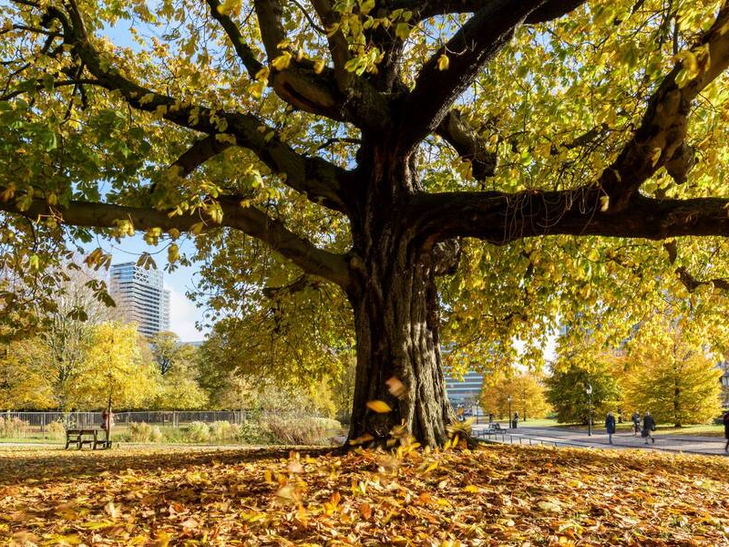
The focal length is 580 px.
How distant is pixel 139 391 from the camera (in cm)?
2384

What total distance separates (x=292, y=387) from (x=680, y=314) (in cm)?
904

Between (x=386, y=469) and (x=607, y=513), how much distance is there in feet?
6.01

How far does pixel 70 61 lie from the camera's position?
301 inches

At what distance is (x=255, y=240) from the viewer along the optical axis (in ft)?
33.7

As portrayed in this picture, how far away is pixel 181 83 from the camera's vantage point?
957cm

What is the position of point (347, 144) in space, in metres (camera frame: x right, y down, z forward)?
(-0.29, -2.30, 10.39)

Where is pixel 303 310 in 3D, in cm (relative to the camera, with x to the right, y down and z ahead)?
(-114, 71, 1111)

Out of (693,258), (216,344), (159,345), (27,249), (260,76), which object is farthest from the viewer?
(159,345)

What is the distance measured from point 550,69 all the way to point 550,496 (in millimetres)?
6012

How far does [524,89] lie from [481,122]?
2.58 ft

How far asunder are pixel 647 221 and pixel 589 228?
560 millimetres

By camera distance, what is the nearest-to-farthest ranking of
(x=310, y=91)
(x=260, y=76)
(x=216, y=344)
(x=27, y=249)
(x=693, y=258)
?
(x=260, y=76) → (x=310, y=91) → (x=27, y=249) → (x=693, y=258) → (x=216, y=344)

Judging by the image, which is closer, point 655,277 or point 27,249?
point 27,249

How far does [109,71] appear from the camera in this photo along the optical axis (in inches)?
276

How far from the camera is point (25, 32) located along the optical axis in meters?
8.44

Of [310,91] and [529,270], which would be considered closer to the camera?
[310,91]

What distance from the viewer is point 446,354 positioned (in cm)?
1316

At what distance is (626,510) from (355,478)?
2.03 meters

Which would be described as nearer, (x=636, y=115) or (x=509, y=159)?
(x=636, y=115)

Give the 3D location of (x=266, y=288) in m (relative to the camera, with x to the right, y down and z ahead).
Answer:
(-1.80, 0.28, 10.81)

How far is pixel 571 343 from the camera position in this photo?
38.8ft

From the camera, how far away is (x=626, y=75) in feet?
21.2
